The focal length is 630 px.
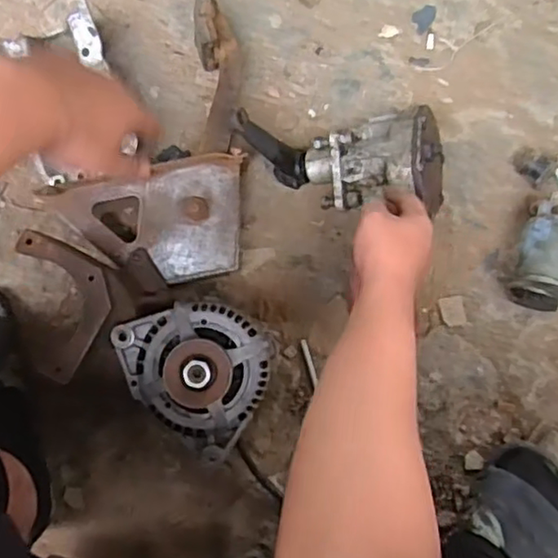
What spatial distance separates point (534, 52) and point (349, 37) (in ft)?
0.791

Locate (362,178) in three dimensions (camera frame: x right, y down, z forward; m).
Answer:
(0.097, -0.117, 0.727)

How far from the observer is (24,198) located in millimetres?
786

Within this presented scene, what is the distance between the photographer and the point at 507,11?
830mm

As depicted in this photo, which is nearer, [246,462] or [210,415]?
[210,415]

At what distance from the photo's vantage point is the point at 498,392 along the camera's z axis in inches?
29.56

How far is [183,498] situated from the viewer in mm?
734

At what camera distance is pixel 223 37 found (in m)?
0.744

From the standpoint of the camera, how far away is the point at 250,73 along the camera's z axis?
0.809 meters

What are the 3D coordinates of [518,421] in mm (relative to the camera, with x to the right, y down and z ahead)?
(281, 167, 754)

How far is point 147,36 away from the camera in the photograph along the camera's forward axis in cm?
81.5

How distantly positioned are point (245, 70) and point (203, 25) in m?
0.104

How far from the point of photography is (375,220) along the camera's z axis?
0.569 metres

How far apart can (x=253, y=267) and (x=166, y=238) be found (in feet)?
0.402

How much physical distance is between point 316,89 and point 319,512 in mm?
572

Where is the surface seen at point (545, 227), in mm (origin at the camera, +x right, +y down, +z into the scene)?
(298, -58, 710)

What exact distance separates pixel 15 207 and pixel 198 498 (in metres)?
0.421

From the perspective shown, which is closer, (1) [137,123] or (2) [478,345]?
(1) [137,123]

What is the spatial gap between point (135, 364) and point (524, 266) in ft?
1.448

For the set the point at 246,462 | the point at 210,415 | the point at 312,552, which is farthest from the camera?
the point at 246,462

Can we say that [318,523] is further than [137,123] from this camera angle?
No

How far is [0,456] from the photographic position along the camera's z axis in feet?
1.966

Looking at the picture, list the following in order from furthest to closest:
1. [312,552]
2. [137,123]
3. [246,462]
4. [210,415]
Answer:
[246,462] > [210,415] > [137,123] > [312,552]
